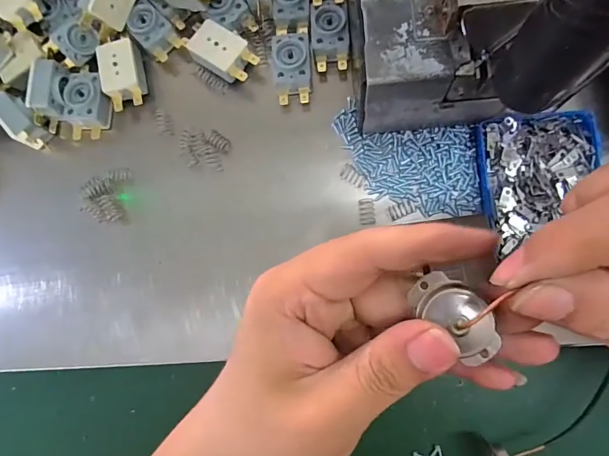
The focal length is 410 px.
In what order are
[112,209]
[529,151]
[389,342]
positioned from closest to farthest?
1. [389,342]
2. [529,151]
3. [112,209]

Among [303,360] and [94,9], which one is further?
[94,9]

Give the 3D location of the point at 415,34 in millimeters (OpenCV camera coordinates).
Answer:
(57, -100, 210)

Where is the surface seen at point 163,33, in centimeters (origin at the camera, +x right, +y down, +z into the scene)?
(-10.4, -14.3, 29.9)

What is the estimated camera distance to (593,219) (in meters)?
0.106

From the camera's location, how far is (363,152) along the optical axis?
283mm

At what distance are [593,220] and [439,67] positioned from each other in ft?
0.419

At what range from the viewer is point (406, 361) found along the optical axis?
13.6cm

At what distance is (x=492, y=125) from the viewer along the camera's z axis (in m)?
0.268

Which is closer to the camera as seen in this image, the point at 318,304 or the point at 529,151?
the point at 318,304

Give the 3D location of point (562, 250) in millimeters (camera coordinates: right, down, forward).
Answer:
(69, 6, 109)

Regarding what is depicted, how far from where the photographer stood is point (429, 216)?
272 millimetres

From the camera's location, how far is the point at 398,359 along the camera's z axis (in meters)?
0.137

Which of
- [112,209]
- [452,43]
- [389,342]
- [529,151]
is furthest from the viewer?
[112,209]

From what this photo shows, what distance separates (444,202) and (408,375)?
0.161 meters

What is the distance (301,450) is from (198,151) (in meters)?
0.213

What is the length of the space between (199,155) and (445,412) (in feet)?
0.813

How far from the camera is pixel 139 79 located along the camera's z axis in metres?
0.294

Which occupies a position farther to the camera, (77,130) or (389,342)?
(77,130)

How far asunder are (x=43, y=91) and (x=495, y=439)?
39.8cm

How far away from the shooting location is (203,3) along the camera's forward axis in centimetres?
27.9

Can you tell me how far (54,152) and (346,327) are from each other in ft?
0.929

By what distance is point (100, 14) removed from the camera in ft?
0.933
